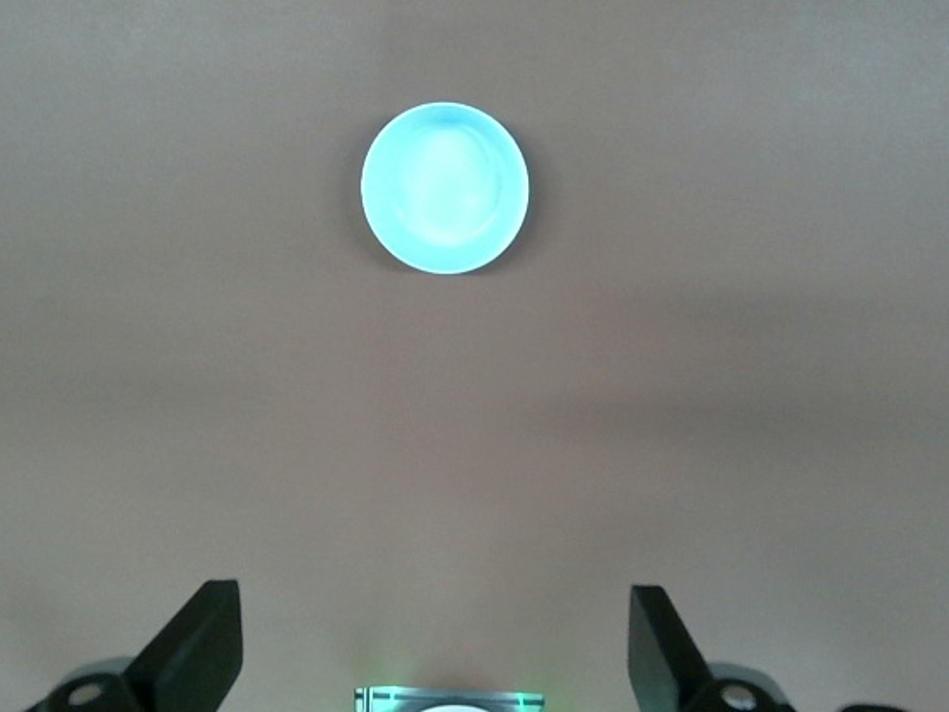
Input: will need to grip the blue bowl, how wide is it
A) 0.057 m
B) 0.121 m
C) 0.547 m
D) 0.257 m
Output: B)
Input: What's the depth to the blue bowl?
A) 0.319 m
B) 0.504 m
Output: B)
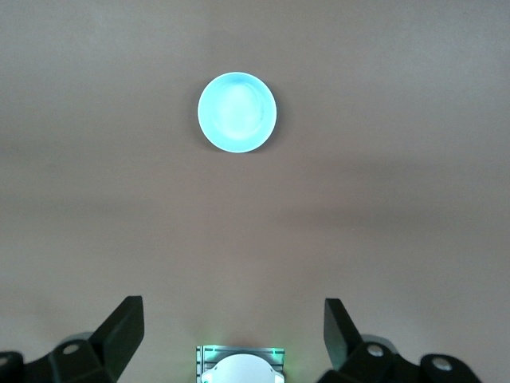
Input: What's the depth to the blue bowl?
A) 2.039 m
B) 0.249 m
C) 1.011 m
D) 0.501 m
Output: D)
